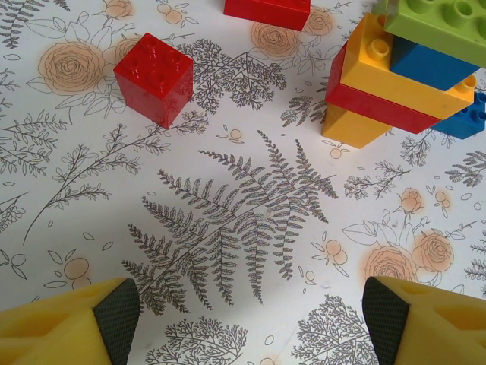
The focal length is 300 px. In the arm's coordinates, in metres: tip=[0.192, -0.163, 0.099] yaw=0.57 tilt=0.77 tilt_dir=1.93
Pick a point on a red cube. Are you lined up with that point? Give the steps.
Red cube: at (154, 74)
Spot straight below the gripper: (221, 283)
Offset right in the image ≈ -0.042 m
Offset up in the image ≈ 0.110 m
Image right, in the arm's axes = (cos(yaw), sin(yaw)) = (cos(0.57), sin(0.57)) = (0.842, 0.540)
Image up, in the arm's axes = (-sin(yaw), cos(yaw)) = (-0.540, 0.842)
Move = offset right × image right + offset up × image up = -0.042 × (0.842, 0.540) + 0.110 × (-0.540, 0.842) = (-0.095, 0.070) m
Target = tip + move = (0.192, -0.163) + (-0.095, 0.070) = (0.097, -0.093) m
Length of the move = √((-0.095)² + 0.070²) = 0.118 m
Lined up (within 0.02 m)? 0.118 ≥ 0.02, so no
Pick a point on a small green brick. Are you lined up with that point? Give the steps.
Small green brick: at (449, 26)
Spot straight below the gripper: (221, 283)
Offset right in the image ≈ 0.078 m
Offset up in the image ≈ 0.097 m
Image right, in the arm's axes = (cos(yaw), sin(yaw)) = (cos(0.57), sin(0.57)) = (0.842, 0.540)
Image up, in the arm's axes = (-sin(yaw), cos(yaw)) = (-0.540, 0.842)
Move = offset right × image right + offset up × image up = 0.078 × (0.842, 0.540) + 0.097 × (-0.540, 0.842) = (0.013, 0.124) m
Target = tip + move = (0.192, -0.163) + (0.013, 0.124) = (0.205, -0.039) m
Length of the move = √(0.013² + 0.124²) = 0.125 m
Lined up (within 0.02 m)? 0.125 ≥ 0.02, so no
